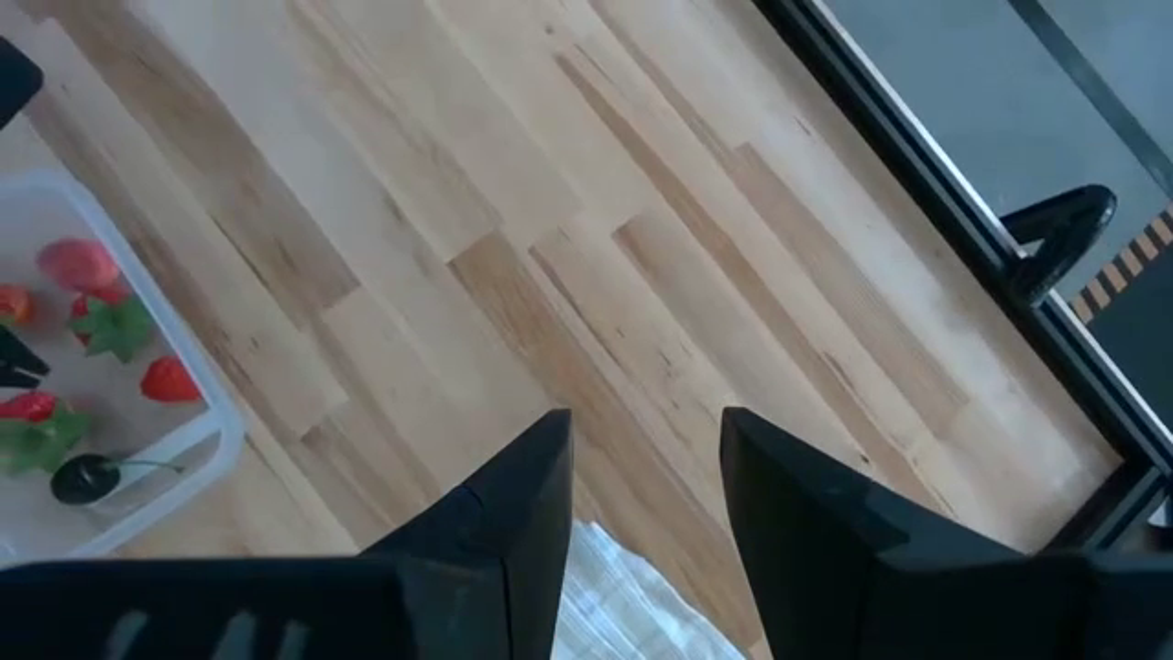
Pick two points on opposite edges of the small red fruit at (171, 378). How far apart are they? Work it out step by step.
Real size ≈ 2.4 cm
Edges: (171, 356), (171, 402)
Size in pixels = 402 - 356 = 46 px
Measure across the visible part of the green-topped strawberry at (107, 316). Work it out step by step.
Real size ≈ 3.7 cm
Edges: (94, 294), (132, 358)
Size in pixels = sqrt((132 - 94)^2 + (358 - 294)^2) = 74 px
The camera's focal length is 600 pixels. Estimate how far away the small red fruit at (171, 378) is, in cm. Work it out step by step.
Depth = focal length * real size / size in pixels = 600 * 2.4 / 46 = 31.3 cm
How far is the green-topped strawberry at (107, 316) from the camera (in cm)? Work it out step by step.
Depth = focal length * real size / size in pixels = 600 * 3.7 / 74 = 30.0 cm
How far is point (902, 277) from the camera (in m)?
0.396
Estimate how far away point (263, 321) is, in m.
0.335
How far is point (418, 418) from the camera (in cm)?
34.0
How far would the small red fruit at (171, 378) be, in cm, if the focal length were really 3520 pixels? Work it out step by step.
Depth = focal length * real size / size in pixels = 3520 * 2.4 / 46 = 183.7 cm
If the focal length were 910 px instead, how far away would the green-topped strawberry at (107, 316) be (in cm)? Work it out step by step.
Depth = focal length * real size / size in pixels = 910 * 3.7 / 74 = 45.5 cm
